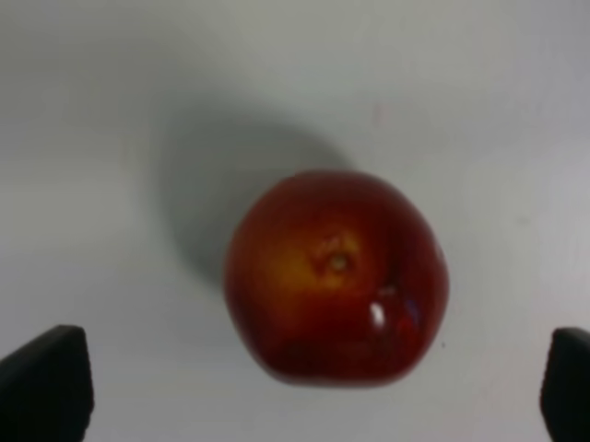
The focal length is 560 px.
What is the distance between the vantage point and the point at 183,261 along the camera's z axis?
226 millimetres

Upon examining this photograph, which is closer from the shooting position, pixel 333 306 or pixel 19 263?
pixel 333 306

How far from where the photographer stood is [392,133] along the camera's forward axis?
218 millimetres

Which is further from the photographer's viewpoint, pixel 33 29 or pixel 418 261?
pixel 33 29

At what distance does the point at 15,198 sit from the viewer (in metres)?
0.210

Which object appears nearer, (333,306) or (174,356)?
(333,306)

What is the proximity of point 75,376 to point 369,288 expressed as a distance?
0.073 m

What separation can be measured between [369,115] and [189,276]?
9.6cm

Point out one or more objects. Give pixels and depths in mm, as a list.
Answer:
- pomegranate (336,276): 146 mm

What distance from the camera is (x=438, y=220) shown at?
23.1cm

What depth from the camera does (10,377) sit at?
9.5 cm

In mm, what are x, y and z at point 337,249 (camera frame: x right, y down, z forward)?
(10, 7, 148)

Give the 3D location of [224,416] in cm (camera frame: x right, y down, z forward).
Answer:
(-3.4, 8.6, 25.0)

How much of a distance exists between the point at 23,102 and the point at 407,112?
0.459 feet

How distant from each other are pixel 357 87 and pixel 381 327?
0.333 feet

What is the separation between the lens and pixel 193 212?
219 millimetres

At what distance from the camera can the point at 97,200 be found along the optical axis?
0.701 ft

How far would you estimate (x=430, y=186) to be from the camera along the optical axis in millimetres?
226
